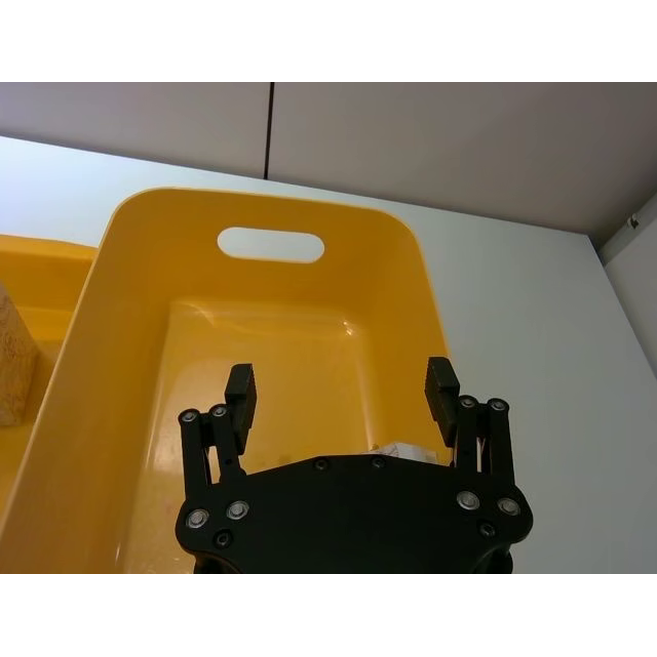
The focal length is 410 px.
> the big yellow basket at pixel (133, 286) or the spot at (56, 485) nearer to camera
spot at (56, 485)
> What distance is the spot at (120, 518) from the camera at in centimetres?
24.4
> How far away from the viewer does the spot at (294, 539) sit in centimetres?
10.0
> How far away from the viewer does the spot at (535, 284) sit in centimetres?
43.6
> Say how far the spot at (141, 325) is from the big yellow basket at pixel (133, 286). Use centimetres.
3.1
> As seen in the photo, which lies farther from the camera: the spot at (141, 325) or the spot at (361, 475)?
spot at (141, 325)
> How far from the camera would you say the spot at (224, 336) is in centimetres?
33.4
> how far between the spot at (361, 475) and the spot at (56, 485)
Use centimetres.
14.2
